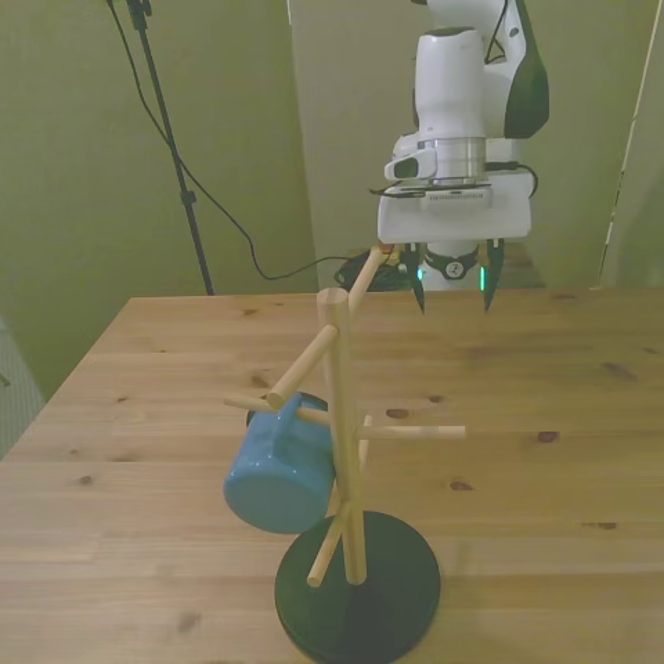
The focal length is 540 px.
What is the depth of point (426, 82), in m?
0.642
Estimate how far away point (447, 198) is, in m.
0.691
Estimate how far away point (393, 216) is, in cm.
70.0
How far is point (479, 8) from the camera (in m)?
0.786
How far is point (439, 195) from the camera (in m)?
0.691
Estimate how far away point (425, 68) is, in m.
0.640
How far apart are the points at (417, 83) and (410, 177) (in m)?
0.112
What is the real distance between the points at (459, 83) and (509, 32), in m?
0.194
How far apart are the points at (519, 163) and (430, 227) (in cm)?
13.5
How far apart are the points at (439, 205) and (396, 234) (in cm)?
6.6
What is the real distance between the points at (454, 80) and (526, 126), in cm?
13.7
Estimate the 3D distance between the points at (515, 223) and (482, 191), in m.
0.058
